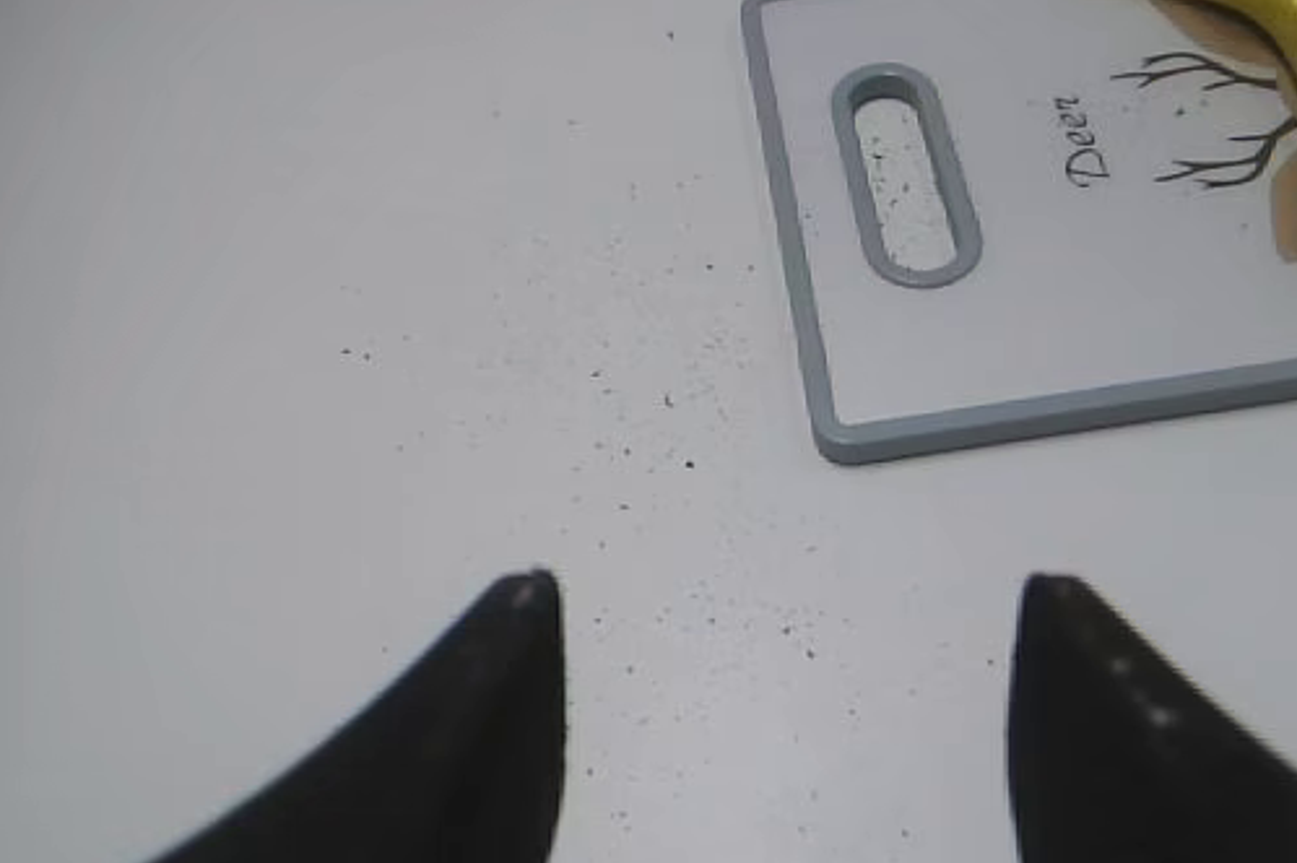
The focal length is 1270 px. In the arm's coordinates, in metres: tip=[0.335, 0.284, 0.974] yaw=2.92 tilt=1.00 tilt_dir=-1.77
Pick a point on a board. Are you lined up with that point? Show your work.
Board: pixel (1017, 331)
Going straight down, the gripper lands: below the image
Offset right in the image ~ 0.073 m
Offset up in the image ~ 0.206 m
Image right, in the arm's axes = (cos(yaw), sin(yaw)) = (cos(2.92), sin(2.92)) = (-0.976, 0.220)
Image up, in the arm's axes = (-sin(yaw), cos(yaw)) = (-0.220, -0.976)
Move = offset right * image right + offset up * image up = 0.073 * (-0.976, 0.220) + 0.206 * (-0.220, -0.976) = (-0.117, -0.185) m
New position = tip + move = (0.335, 0.284) + (-0.117, -0.185) = (0.218, 0.099) m
Distance to move = sqrt((-0.117)**2 + (-0.185)**2) = 0.219 m
Lined up (within 0.02 m)? 0.219 >= 0.02, so no
